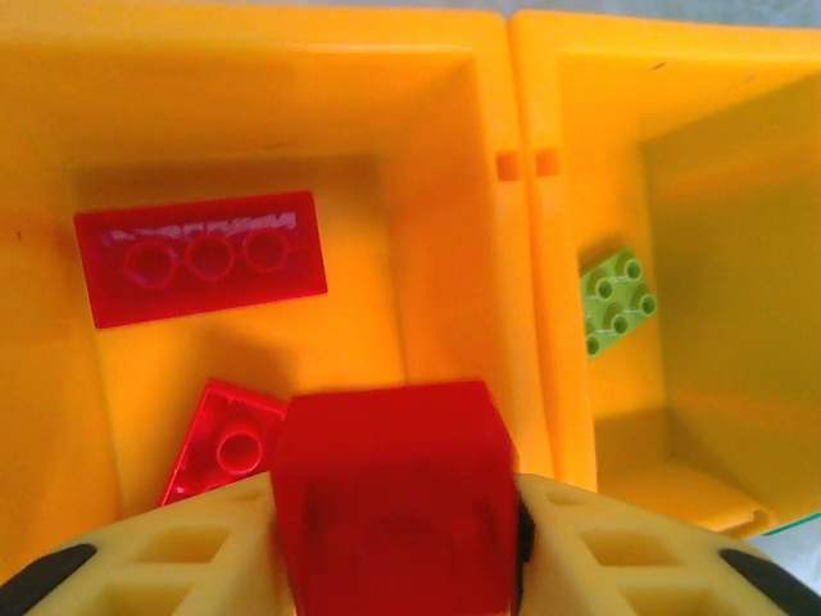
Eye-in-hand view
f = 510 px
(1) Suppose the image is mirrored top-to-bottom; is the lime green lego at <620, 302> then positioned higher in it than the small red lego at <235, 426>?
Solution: no
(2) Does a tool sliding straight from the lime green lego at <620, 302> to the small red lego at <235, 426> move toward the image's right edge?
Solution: no
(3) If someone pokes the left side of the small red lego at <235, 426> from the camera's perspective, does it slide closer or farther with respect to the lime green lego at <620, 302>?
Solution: closer
